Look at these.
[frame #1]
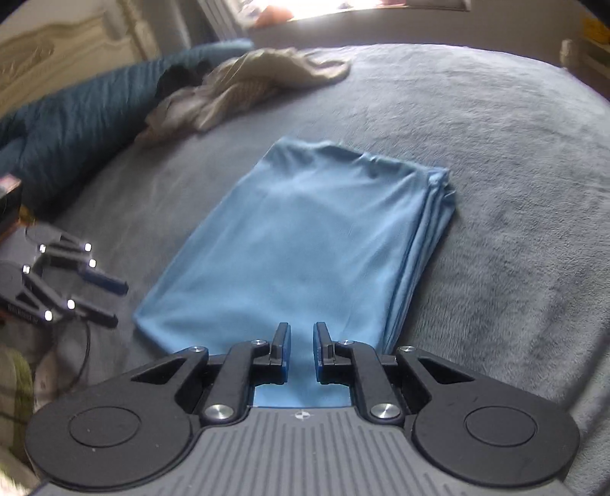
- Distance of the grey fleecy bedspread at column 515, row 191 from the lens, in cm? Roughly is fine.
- Around 24 cm.
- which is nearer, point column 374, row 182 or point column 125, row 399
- Point column 125, row 399.
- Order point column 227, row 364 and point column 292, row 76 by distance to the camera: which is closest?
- Point column 227, row 364.
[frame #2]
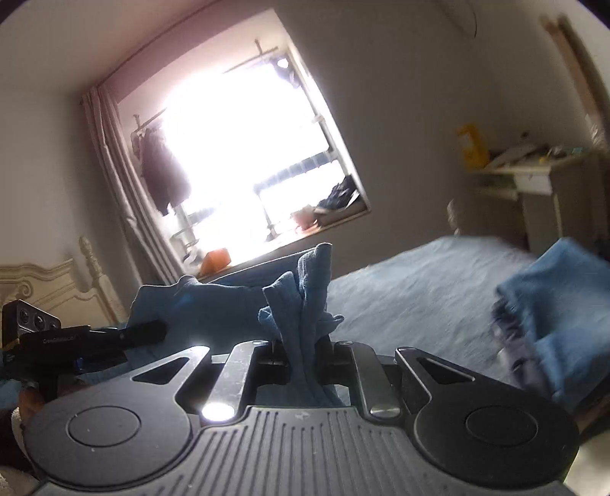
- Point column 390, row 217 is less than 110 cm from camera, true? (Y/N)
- N.
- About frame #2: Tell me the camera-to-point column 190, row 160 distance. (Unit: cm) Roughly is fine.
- Around 253 cm.
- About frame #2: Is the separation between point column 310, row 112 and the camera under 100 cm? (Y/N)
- N.
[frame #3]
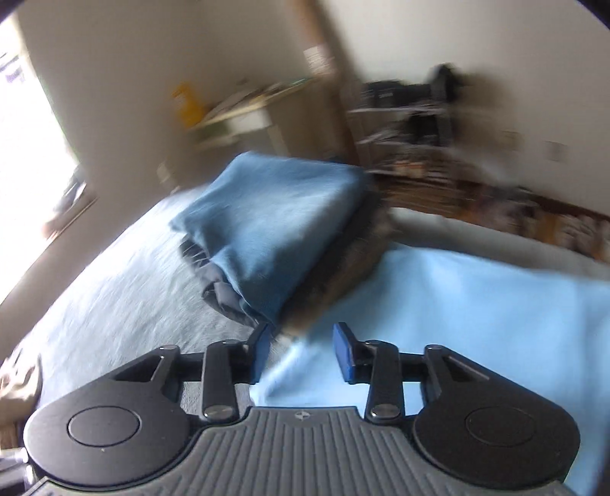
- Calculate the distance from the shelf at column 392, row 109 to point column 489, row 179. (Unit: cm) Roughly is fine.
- Around 59 cm.
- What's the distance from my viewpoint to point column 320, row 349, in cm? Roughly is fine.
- Around 27 cm.
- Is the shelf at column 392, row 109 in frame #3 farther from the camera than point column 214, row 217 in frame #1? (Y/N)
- Y.
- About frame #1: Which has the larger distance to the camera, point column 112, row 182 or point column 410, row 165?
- Point column 112, row 182.
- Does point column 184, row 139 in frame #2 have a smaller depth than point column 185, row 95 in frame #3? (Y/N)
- N.
